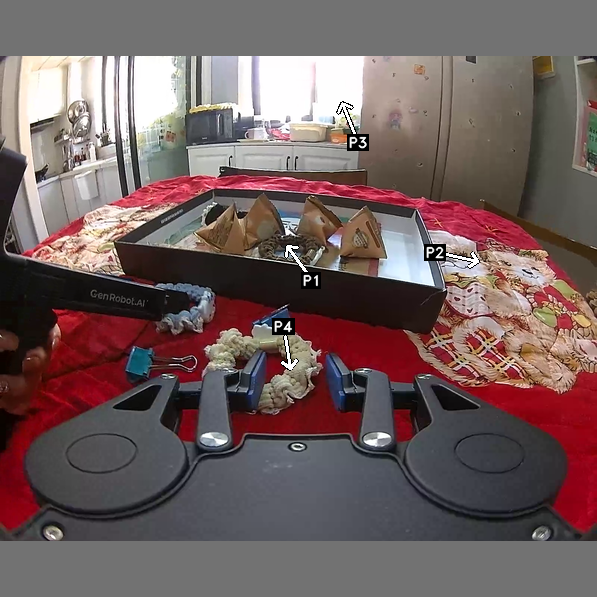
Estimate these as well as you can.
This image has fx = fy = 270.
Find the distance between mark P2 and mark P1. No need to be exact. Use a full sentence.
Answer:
The straight-line distance between mark P2 and mark P1 is 25 cm.
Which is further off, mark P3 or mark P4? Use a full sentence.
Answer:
Of mark P3 and mark P4, the one sitting further away is mark P3.
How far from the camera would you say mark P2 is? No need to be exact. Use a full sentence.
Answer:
Mark P2 lies at roughly 31 cm from the camera.
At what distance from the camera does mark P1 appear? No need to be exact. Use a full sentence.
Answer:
From the viewpoint of this photo, mark P1 is 29 cm away.
